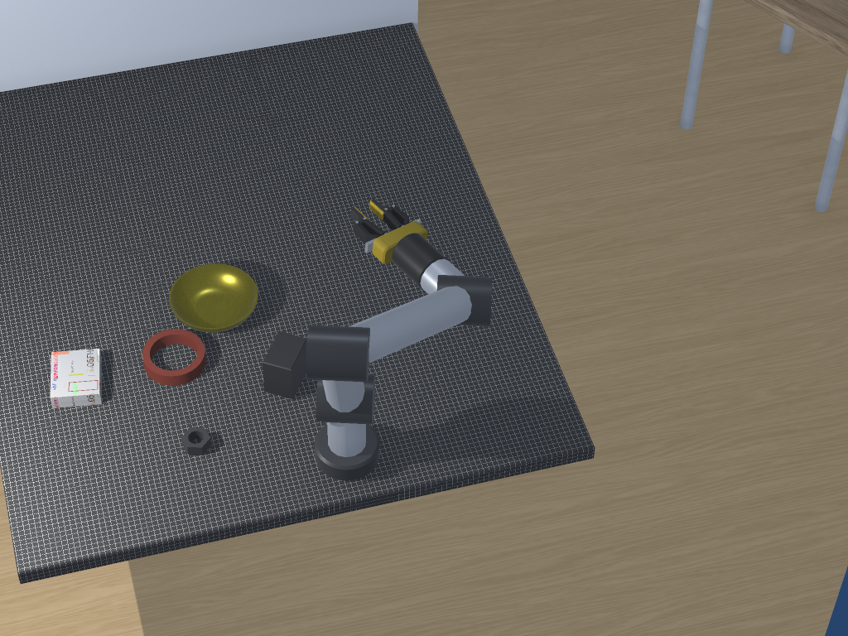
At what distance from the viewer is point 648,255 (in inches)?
158.20

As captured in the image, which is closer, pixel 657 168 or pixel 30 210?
pixel 30 210

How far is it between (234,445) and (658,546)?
1.00 m

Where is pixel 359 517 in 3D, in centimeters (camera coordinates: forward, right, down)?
(355.0, -12.2, 38.0)

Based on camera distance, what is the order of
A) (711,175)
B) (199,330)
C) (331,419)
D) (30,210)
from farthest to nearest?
1. (711,175)
2. (30,210)
3. (199,330)
4. (331,419)

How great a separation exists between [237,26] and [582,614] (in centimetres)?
125.9

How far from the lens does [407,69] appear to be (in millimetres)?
3473

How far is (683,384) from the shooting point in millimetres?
3779

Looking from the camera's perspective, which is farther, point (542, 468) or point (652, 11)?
point (652, 11)

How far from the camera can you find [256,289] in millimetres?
3049

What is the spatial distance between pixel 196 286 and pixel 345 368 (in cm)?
63.9

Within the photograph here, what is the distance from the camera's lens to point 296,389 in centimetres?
294.4

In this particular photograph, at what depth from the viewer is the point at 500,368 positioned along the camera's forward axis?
299.2cm

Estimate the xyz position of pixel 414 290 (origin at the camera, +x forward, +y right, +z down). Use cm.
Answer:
(310.2, -1.6, -4.6)

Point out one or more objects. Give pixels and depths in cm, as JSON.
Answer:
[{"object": "block", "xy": [285, 365], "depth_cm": 289.4}]

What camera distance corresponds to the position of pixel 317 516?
9.254ft

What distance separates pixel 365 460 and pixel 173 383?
0.35m

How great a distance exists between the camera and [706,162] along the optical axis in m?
4.21
